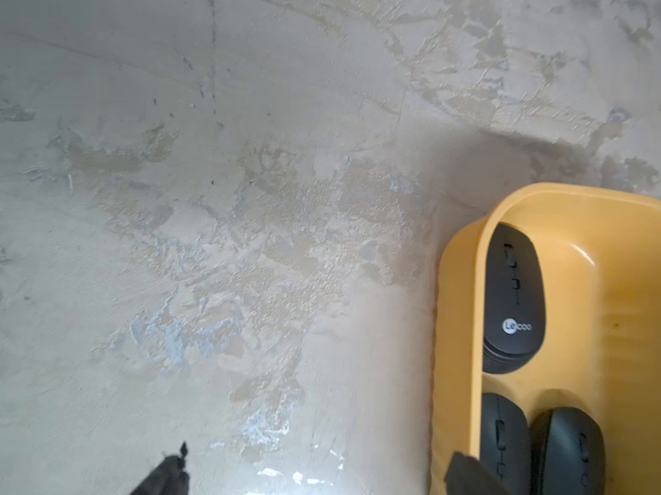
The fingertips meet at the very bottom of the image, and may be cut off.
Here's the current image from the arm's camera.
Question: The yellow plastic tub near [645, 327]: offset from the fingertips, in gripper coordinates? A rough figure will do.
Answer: Right by 23 centimeters; down by 5 centimeters; forward by 14 centimeters

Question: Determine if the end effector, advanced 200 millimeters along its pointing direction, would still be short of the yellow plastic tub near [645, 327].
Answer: No

